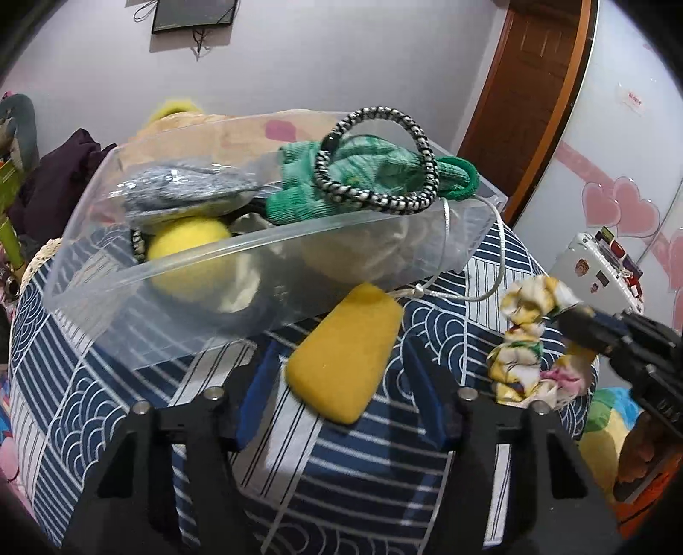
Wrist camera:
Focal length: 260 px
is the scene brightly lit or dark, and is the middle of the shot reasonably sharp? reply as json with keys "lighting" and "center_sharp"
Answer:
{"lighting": "bright", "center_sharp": true}
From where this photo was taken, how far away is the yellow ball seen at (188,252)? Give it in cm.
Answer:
7.7 cm
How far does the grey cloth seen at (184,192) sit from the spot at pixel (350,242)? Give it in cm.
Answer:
8.4 cm
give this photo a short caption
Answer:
gripper reaching toward a cluttered plastic bin
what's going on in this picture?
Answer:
a black gripper is positioned around a mustard-yellow object on a blue and white patterned cloth, in front of a clear plastic bin holding assorted soft items, while another gripper on the right is near a floral scrunchie.
